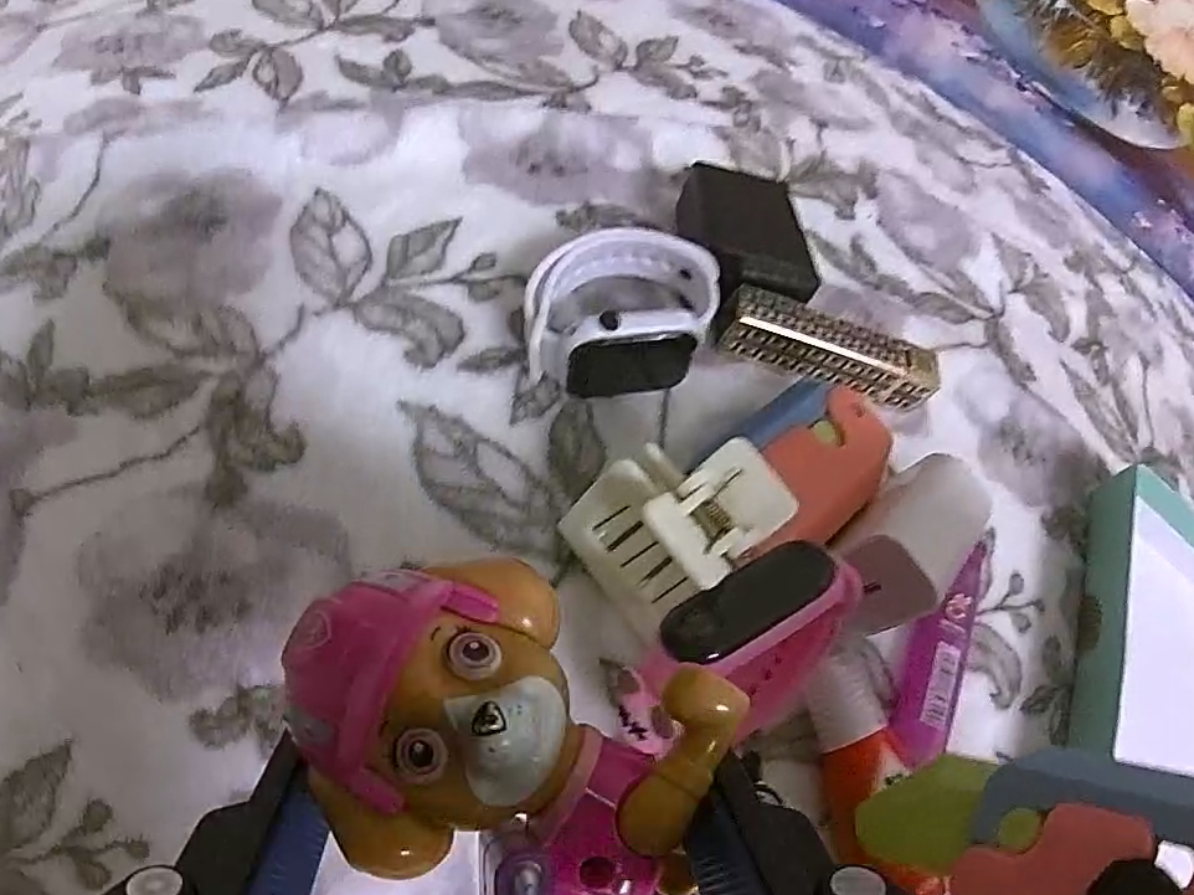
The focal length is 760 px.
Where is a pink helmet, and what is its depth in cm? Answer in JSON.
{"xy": [345, 653], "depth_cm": 8.8}
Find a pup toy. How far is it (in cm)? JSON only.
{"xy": [427, 692], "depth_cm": 8.7}
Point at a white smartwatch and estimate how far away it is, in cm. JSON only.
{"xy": [613, 350], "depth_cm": 19.1}
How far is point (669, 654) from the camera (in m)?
0.150
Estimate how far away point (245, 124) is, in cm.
22.3
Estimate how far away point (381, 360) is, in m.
0.208
